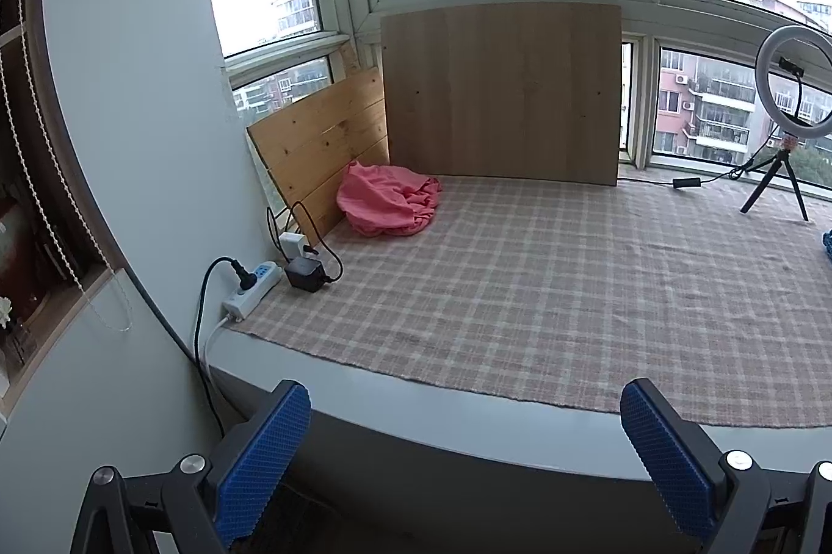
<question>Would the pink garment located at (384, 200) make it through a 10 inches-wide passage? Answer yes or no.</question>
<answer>Yes</answer>
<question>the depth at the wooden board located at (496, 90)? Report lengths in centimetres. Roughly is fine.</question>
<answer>It's 75 centimetres away.</answer>
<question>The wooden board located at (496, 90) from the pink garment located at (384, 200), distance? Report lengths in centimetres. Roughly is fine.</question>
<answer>I get 35 centimetres.</answer>
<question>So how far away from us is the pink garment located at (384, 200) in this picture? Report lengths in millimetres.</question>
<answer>Approximately 685 millimetres.</answer>
